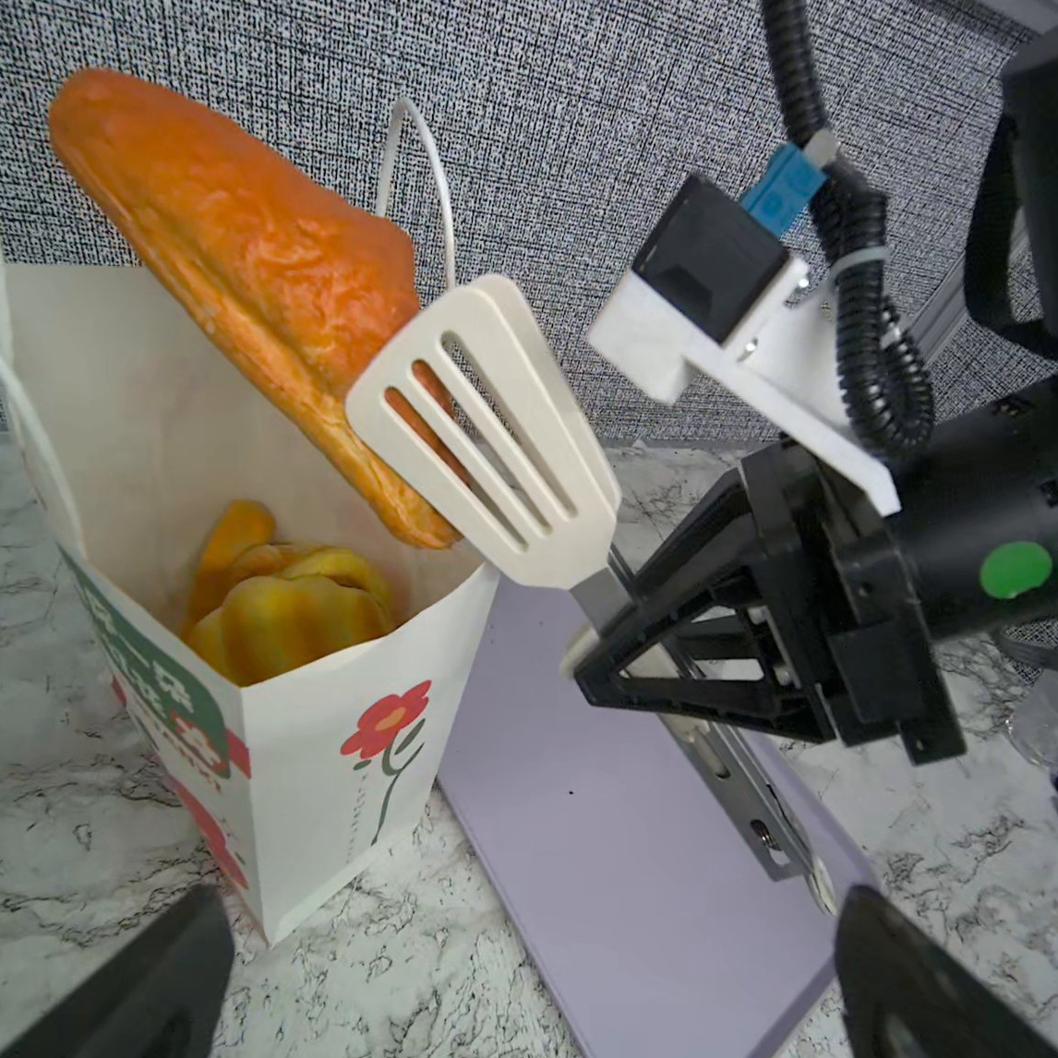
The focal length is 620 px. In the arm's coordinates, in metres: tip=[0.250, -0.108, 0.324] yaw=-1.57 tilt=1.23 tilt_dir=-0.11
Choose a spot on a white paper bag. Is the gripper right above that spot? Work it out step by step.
White paper bag: pixel (305, 767)
Spot straight below the gripper: below the image
Error right in the image ~ -0.044 m
Error up in the image ~ 0.074 m
Image right, in the arm's axes = (cos(yaw), sin(yaw)) = (cos(-1.57), sin(-1.57)) = (0.001, -1.000)
Image up, in the arm's axes = (-sin(yaw), cos(yaw)) = (1.000, 0.001)
Move = error right * image right + error up * image up = -0.044 * (0.001, -1.000) + 0.074 * (1.000, 0.001) = (0.074, 0.044) m
Goal = tip + move = (0.250, -0.108) + (0.074, 0.044) = (0.324, -0.064) m
Distance to move = sqrt(0.074**2 + 0.044**2) = 0.086 m
Lined up (within 0.02 m)? 0.086 >= 0.02, so no
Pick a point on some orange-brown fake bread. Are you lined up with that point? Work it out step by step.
Orange-brown fake bread: pixel (243, 255)
Spot straight below the gripper: below the image
Error right in the image ~ -0.076 m
Error up in the image ~ 0.131 m
Image right, in the arm's axes = (cos(yaw), sin(yaw)) = (cos(-1.57), sin(-1.57)) = (0.001, -1.000)
Image up, in the arm's axes = (-sin(yaw), cos(yaw)) = (1.000, 0.001)
Move = error right * image right + error up * image up = -0.076 * (0.001, -1.000) + 0.131 * (1.000, 0.001) = (0.131, 0.076) m
Goal = tip + move = (0.250, -0.108) + (0.131, 0.076) = (0.381, -0.032) m
Distance to move = sqrt(0.131**2 + 0.076**2) = 0.151 m
Lined up (within 0.02 m)? 0.151 >= 0.02, so no
